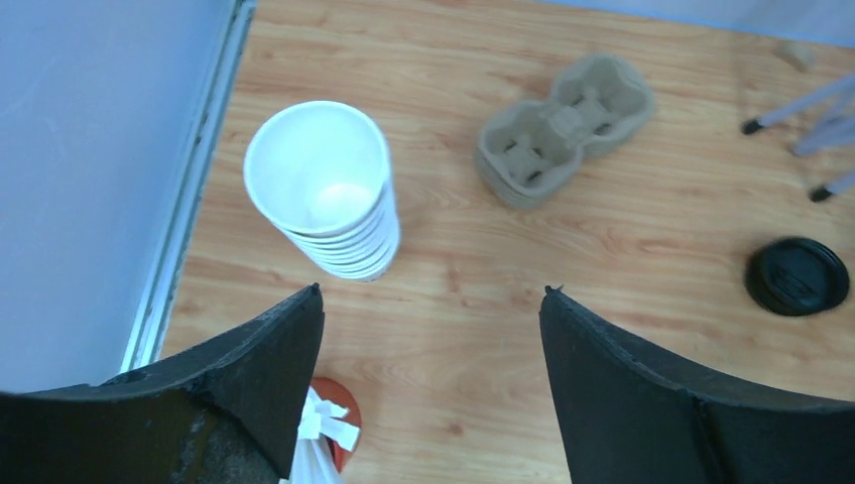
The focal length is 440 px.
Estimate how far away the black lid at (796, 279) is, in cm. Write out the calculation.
True span ≈ 8.9 cm
Endpoints: (792, 238), (801, 314)
Apparent span = √((801 - 792)² + (314 - 238)²) = 77 px
Depth = focal length × true span / apparent span = 440 × 8.9 / 77 = 50.9 cm
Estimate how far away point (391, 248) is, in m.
0.412
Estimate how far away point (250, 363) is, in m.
0.088
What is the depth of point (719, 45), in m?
0.619
